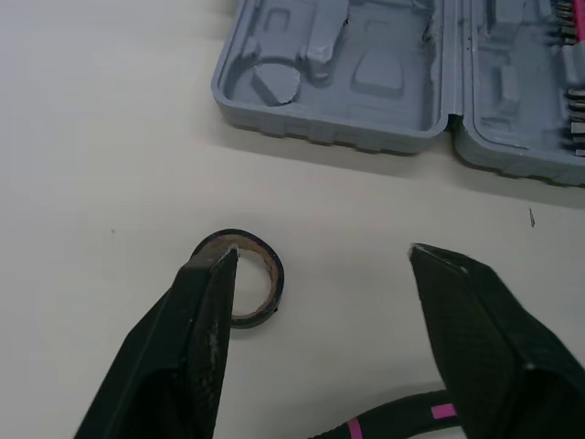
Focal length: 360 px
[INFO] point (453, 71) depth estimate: 0.19 m
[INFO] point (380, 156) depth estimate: 0.19 m
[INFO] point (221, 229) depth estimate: 0.17 m
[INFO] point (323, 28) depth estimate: 0.20 m
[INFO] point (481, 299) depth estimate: 0.07 m
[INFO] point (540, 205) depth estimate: 0.18 m
